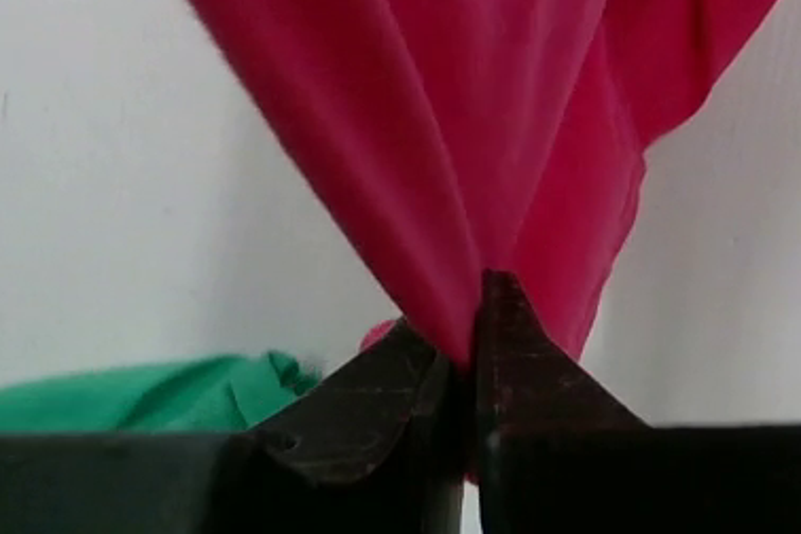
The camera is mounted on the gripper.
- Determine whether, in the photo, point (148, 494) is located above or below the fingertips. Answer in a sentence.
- In the photo, point (148, 494) is below the fingertips.
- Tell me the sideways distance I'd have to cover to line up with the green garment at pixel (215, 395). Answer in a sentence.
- Seen from the wrist camera, the green garment at pixel (215, 395) is offset from the fingertips by 9.8 cm left.
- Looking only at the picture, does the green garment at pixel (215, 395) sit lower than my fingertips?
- Yes.
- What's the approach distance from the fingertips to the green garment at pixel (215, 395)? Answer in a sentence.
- The along-axis distance from the fingertips to the green garment at pixel (215, 395) works out to 5.0 cm.
